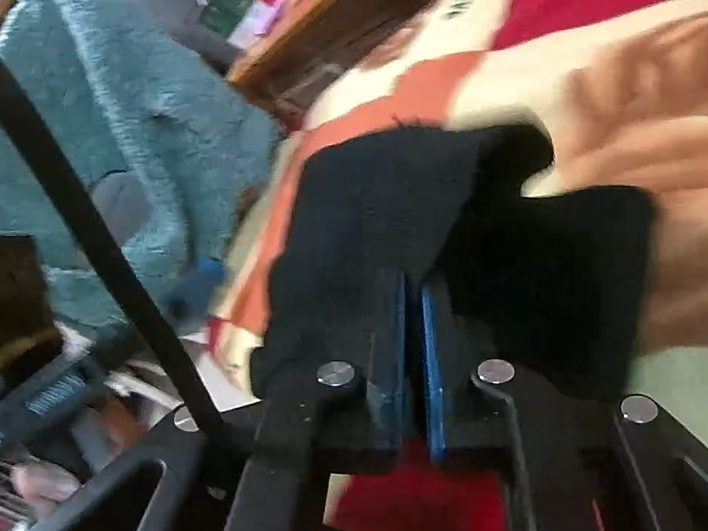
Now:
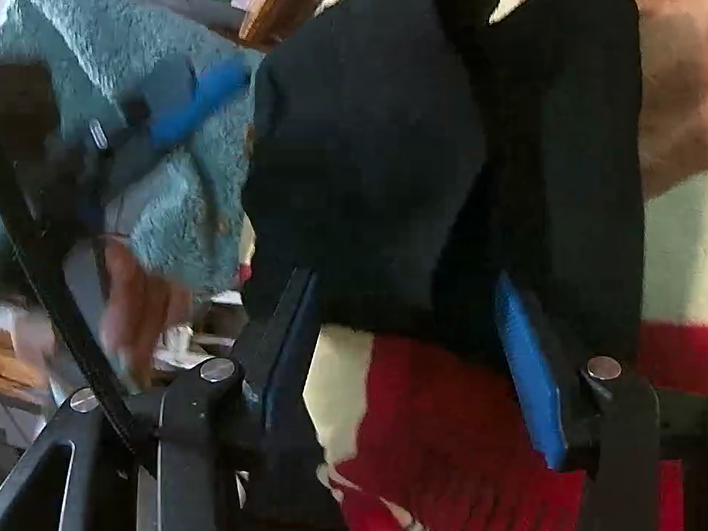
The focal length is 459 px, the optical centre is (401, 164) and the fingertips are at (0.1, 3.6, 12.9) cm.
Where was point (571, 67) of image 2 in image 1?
[593, 251]
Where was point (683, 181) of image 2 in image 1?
[661, 350]
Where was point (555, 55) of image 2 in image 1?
[581, 238]
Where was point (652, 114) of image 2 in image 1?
[647, 294]
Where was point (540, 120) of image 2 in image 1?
[554, 283]
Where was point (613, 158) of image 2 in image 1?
[612, 327]
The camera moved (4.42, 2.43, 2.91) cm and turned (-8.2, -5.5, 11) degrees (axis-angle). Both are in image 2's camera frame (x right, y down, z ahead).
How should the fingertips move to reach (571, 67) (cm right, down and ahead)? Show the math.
Match in image 1: (593, 251)
Lens distortion: too large to triangulate
Depth ≈ 12.5 cm
Right of the camera ≈ 4.9 cm
Down from the camera ≈ -2.8 cm
Offset = (right, down, depth) - fingertips = (4.9, -2.8, 12.5) - (0.1, 3.6, 12.9) = (4.8, -6.4, -0.4) cm
Between the fingers? no
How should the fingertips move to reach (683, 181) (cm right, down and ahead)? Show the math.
Match in image 1: (661, 350)
Lens distortion: too large to triangulate
Depth ≈ 11.4 cm
Right of the camera ≈ 8.1 cm
Down from the camera ≈ 0.5 cm
Offset = (right, down, depth) - fingertips = (8.1, 0.5, 11.4) - (0.1, 3.6, 12.9) = (8.0, -3.1, -1.5) cm
Between the fingers? no
